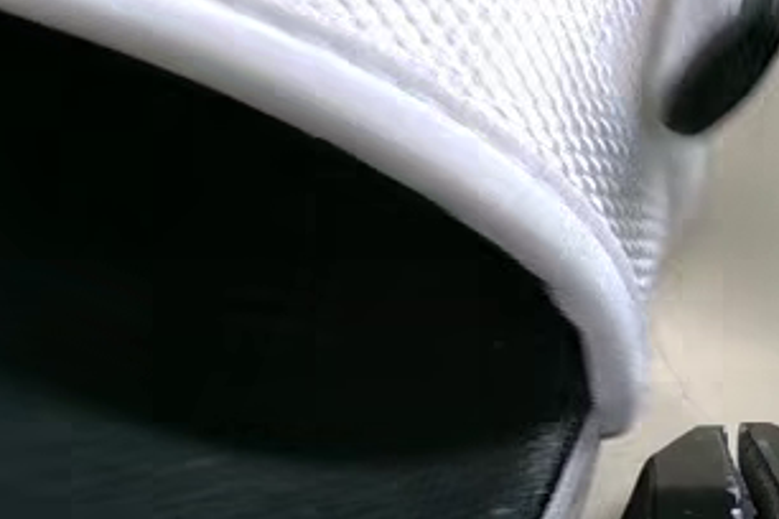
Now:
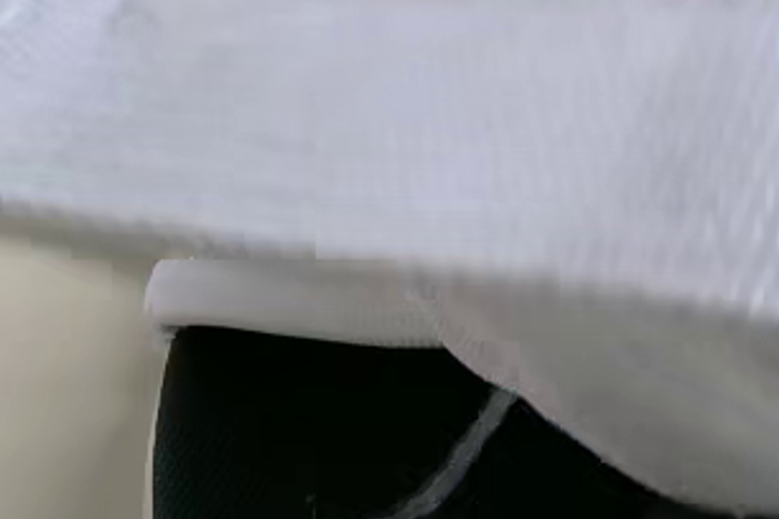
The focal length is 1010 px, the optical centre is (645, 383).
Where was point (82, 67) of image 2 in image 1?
out of view
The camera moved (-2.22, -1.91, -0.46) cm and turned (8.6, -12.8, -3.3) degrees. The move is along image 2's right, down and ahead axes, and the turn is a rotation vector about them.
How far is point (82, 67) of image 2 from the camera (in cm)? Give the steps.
In image 1: out of view, so can't triangulate
Estimated depth ≈ 6.4 cm
